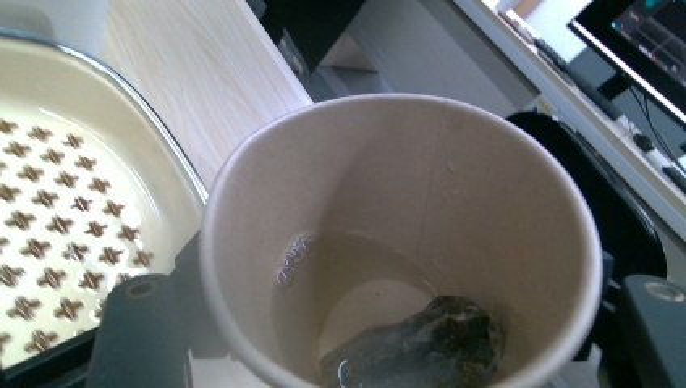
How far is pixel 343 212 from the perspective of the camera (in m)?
0.129

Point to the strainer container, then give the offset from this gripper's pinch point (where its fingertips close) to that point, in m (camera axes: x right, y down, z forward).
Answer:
(73, 186), offset (-0.117, -0.009, 0.027)

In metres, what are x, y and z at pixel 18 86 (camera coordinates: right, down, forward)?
(-0.132, -0.044, 0.143)

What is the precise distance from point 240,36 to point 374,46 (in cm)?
134.1

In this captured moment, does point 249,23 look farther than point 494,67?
No

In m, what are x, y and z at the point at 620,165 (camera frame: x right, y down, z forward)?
(0.884, -0.088, 1.109)

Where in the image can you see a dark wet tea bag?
(421, 343)

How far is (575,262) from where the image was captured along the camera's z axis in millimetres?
69

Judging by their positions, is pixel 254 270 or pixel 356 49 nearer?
pixel 254 270

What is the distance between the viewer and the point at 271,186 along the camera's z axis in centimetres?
9.3

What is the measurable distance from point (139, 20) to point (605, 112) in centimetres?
144.3

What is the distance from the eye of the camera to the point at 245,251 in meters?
0.084

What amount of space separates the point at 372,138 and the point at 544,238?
53mm

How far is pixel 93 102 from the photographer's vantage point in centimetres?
15.2

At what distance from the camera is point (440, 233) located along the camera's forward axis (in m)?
0.125

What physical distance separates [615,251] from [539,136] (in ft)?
0.822

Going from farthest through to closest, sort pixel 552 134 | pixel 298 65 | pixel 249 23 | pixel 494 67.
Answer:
1. pixel 298 65
2. pixel 494 67
3. pixel 552 134
4. pixel 249 23

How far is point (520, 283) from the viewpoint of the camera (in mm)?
88

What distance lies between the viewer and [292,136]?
93 mm

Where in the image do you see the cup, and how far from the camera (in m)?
[452, 201], 0.112 m
